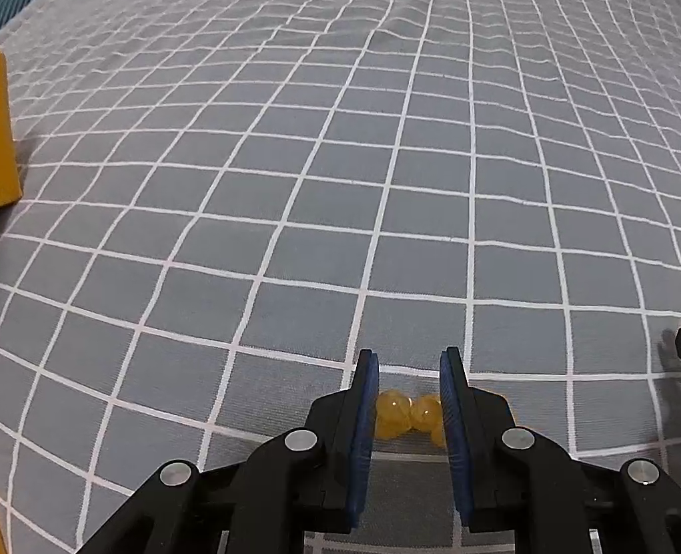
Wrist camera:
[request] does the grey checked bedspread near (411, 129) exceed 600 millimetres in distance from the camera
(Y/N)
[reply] N
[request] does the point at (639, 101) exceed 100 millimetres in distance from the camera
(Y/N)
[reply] Y
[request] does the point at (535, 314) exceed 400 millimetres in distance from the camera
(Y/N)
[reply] N
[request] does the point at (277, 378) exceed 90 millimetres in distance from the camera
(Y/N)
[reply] Y
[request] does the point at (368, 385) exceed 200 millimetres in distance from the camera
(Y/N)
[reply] N
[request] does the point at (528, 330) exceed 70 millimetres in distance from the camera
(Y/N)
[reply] Y
